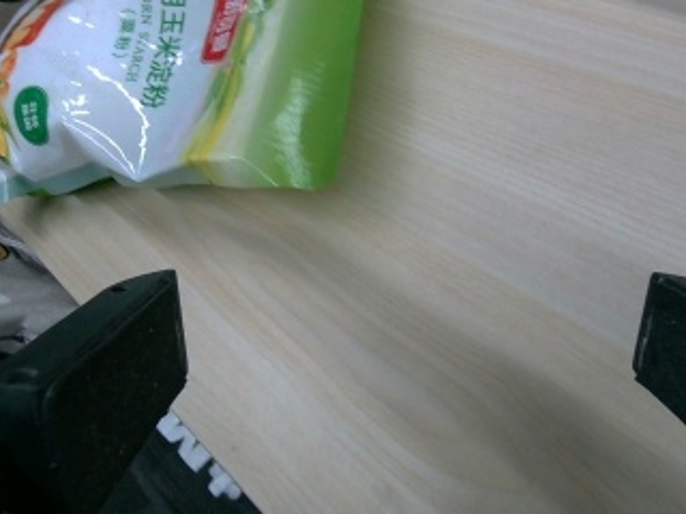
Measured from the camera, the farther of pixel (419, 35) and pixel (672, 333) is pixel (419, 35).
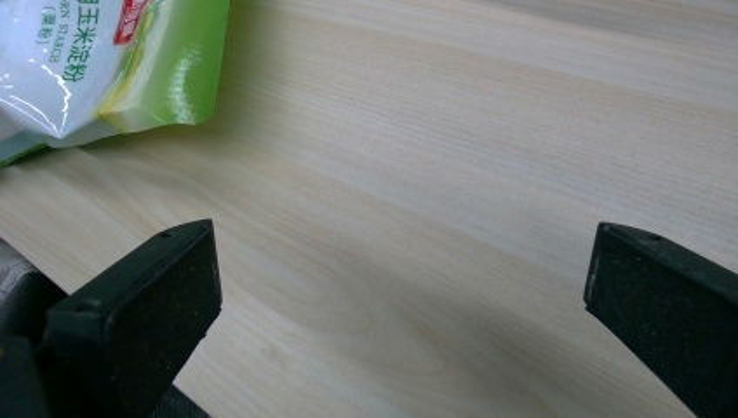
Measured from the camera, the farther of pixel (693, 277) and pixel (573, 164) is pixel (573, 164).
